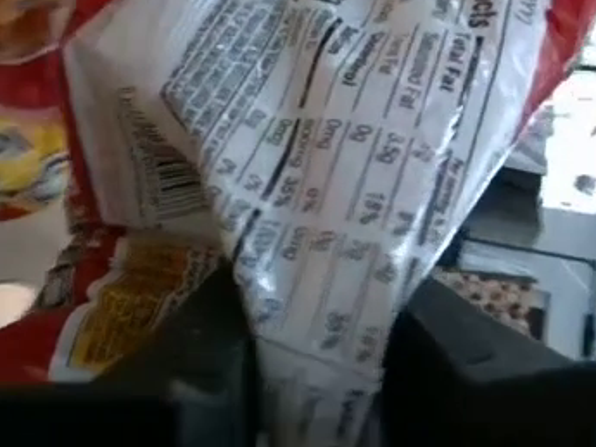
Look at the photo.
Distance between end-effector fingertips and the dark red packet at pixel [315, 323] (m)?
0.035
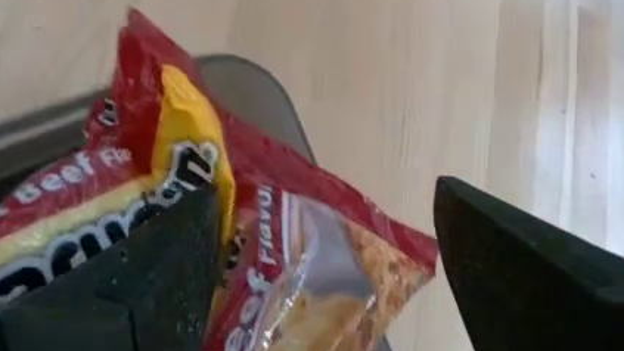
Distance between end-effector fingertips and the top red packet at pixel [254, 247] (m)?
0.018
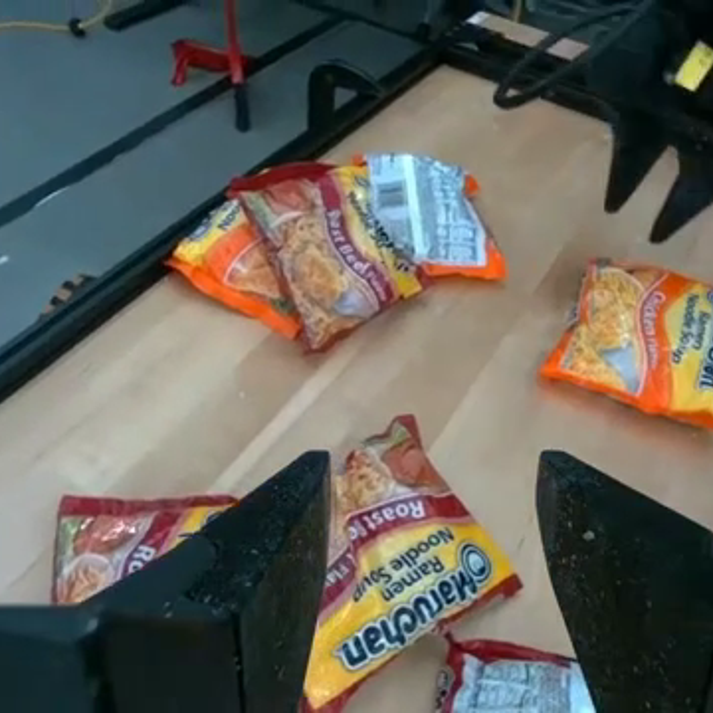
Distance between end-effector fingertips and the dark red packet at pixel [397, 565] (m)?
0.215
